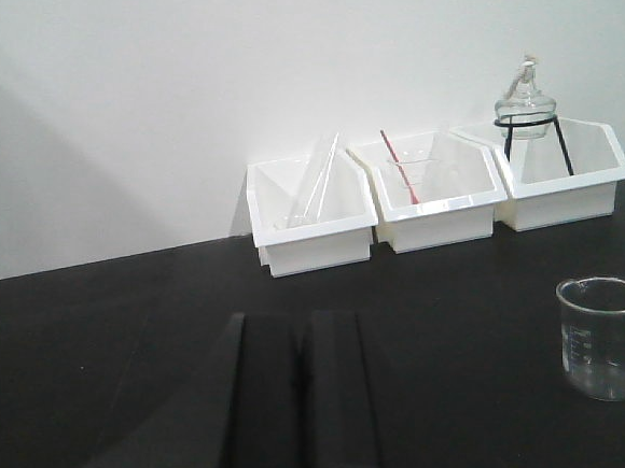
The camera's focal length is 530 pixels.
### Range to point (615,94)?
around 0.900 m

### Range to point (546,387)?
around 0.404 m

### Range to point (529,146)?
around 0.833 m

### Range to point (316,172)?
around 0.832 m

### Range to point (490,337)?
around 0.479 m

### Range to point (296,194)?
around 0.844 m

